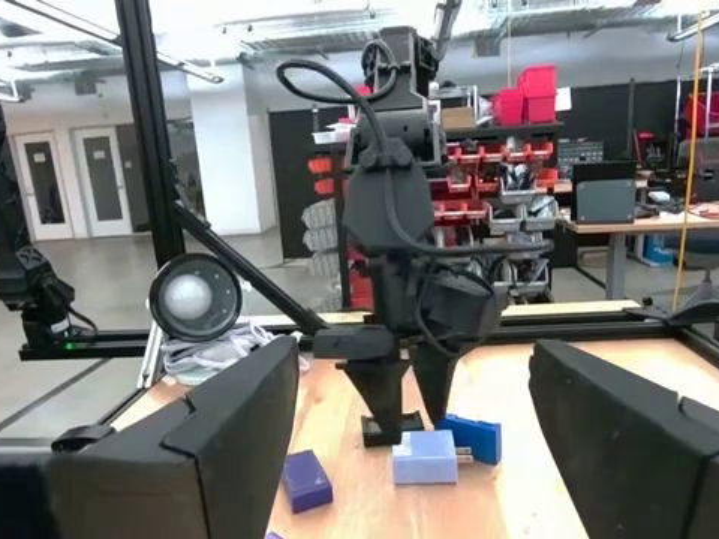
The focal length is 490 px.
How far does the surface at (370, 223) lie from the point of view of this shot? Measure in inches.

It's roughly 13.1 in from the lens.

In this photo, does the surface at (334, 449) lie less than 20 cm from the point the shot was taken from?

no

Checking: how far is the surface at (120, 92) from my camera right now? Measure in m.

It's roughly 4.954 m from the lens.

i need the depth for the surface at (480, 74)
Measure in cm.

Its depth is about 471.4 cm.

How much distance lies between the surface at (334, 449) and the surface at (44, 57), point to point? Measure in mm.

It comes to 5798 mm.

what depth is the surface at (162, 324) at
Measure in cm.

Roughly 59.8 cm from the viewpoint.

